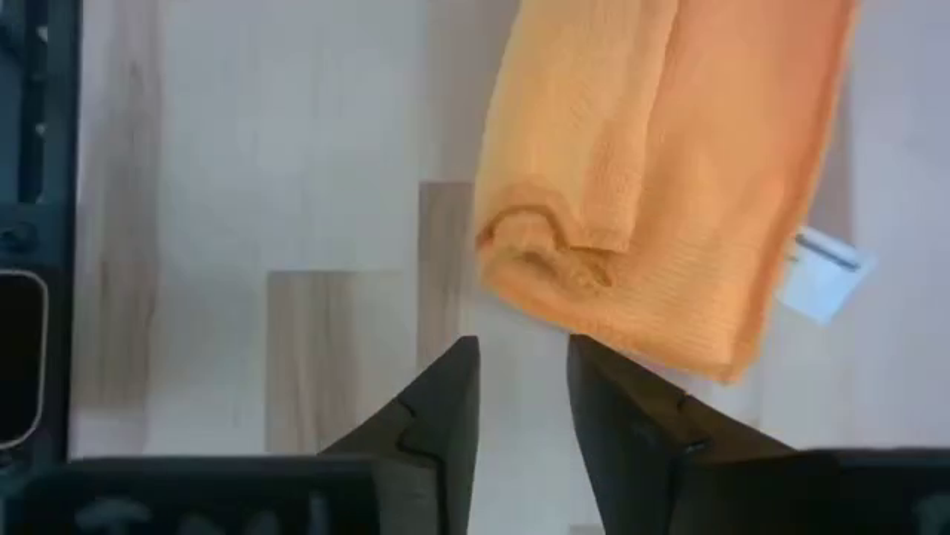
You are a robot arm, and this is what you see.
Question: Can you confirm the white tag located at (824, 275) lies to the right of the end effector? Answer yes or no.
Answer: yes

